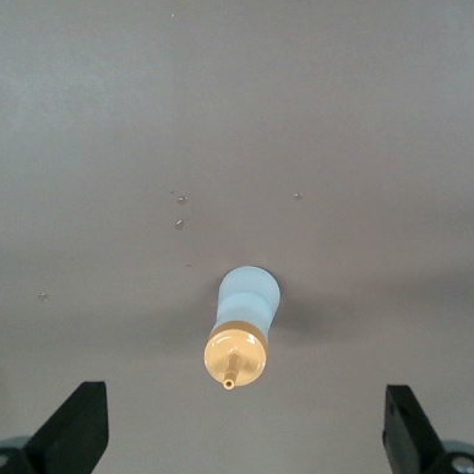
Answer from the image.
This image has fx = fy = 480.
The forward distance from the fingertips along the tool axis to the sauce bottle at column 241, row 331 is 0.230 metres.
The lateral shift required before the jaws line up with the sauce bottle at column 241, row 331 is 0.020 metres to the left.
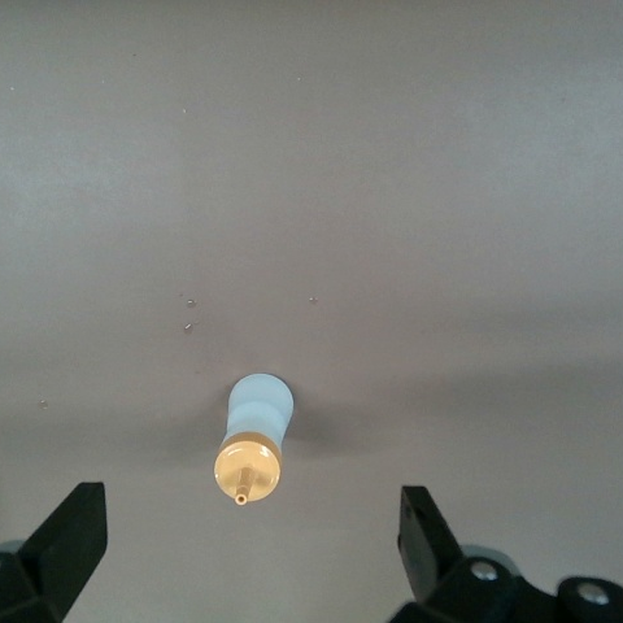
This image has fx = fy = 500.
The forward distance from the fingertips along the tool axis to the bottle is 0.241 metres.
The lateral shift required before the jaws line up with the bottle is 0.016 metres to the left.
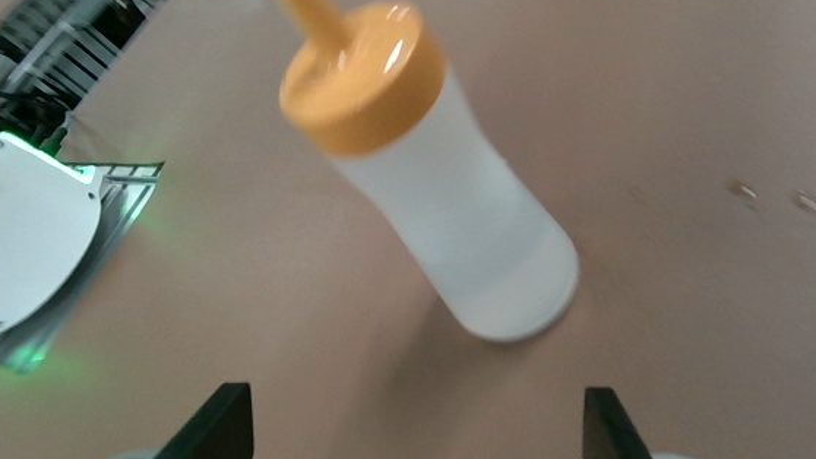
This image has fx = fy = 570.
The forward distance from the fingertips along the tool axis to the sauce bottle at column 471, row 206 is 0.027 metres.
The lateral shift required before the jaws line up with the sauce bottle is 0.015 metres to the right.
